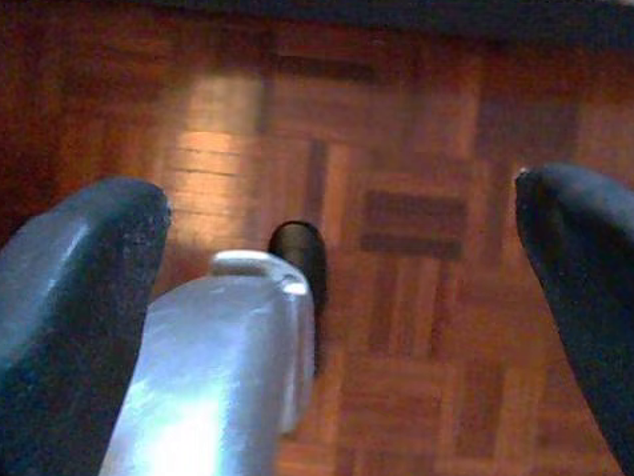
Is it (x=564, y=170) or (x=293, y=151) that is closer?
(x=564, y=170)

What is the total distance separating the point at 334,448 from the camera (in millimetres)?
719

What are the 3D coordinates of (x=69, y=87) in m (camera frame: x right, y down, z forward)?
(-0.305, -0.186, 0.675)

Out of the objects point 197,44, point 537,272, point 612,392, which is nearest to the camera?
point 612,392

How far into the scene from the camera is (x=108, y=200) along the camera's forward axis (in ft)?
0.272

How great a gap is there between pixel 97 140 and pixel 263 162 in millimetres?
207

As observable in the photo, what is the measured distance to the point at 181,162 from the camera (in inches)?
26.84

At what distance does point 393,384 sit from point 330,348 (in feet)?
0.317

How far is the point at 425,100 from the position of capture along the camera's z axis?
66.9 centimetres

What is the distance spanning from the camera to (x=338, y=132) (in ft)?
2.219

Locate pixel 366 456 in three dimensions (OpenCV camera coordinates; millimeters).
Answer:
(68, 294, 718)

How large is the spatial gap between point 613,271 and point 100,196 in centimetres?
7.5

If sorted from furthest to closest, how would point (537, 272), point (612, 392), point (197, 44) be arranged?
point (197, 44), point (537, 272), point (612, 392)

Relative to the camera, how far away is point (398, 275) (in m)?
0.691

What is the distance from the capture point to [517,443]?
70.6cm

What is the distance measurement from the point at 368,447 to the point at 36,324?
71.4 cm

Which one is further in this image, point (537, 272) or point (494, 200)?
point (494, 200)

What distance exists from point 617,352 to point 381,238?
0.620 meters

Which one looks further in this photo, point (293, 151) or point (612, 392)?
point (293, 151)

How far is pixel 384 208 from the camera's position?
684 millimetres

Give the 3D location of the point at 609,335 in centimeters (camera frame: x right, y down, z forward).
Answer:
(4.0, 1.3, 7.1)

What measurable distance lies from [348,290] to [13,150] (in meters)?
0.456

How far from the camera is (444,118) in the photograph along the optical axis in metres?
0.671
